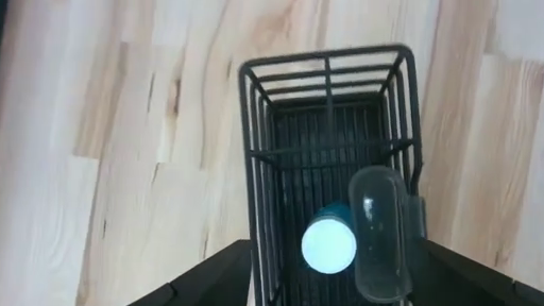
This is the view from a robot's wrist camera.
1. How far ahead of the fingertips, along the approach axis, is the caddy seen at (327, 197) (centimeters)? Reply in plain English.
Projected onto the approach axis, the distance from the fingertips to the caddy seen at (327, 197) comes to 13.1 centimeters.
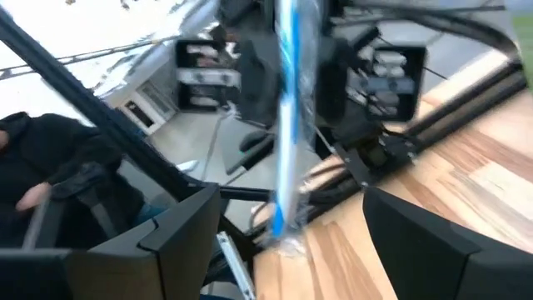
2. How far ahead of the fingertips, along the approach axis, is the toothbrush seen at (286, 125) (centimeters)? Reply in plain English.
Projected onto the approach axis, the distance from the fingertips to the toothbrush seen at (286, 125) comes to 3.1 centimeters.
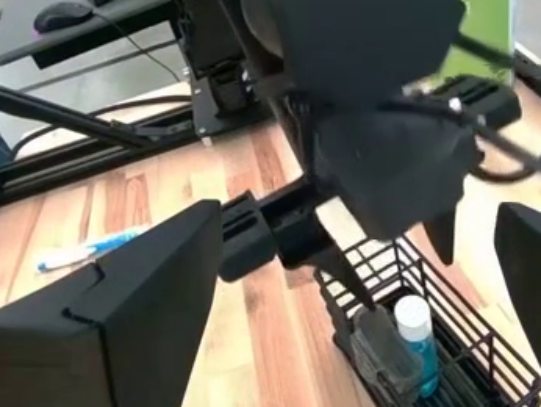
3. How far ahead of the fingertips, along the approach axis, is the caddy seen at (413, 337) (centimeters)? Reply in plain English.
Projected onto the approach axis, the distance from the fingertips to the caddy seen at (413, 337) comes to 16.6 centimeters.
